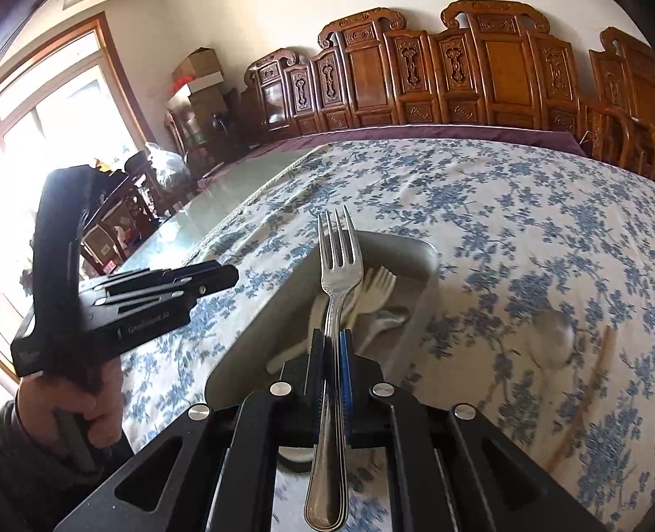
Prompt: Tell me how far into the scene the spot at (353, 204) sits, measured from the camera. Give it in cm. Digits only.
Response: 41.0

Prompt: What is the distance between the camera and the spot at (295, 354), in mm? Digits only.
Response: 231

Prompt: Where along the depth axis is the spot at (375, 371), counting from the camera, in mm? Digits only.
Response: 92

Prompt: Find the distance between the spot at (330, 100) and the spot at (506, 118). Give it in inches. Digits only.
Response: 37.1

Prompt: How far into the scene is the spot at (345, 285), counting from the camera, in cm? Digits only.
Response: 15.0

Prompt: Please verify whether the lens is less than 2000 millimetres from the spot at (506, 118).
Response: Yes

